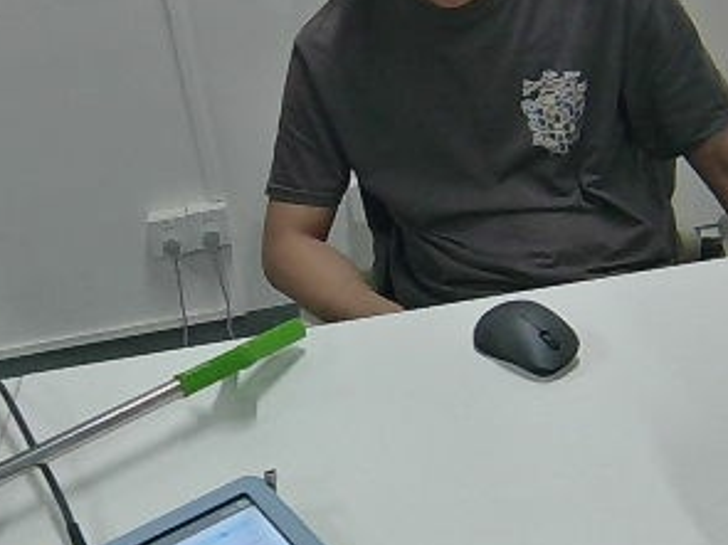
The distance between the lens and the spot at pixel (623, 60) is 1.37 metres.
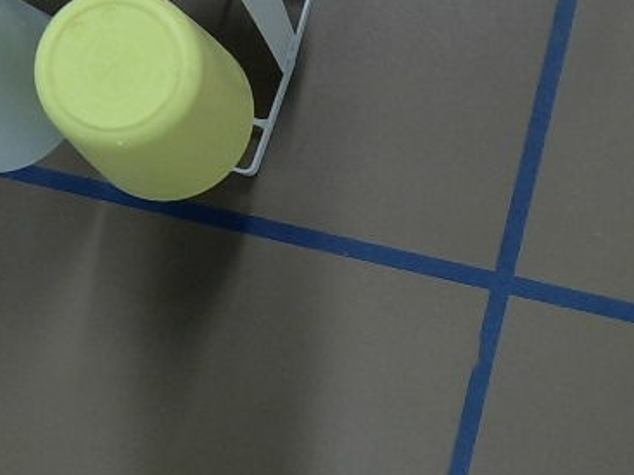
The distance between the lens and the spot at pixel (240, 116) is 0.32 metres.
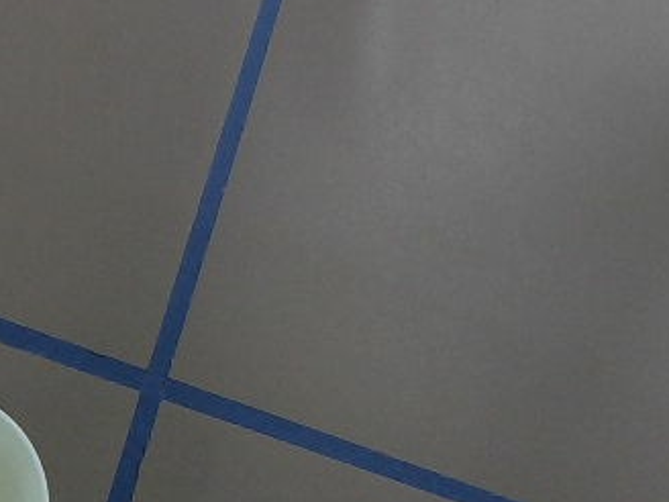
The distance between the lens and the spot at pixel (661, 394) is 0.53 metres.
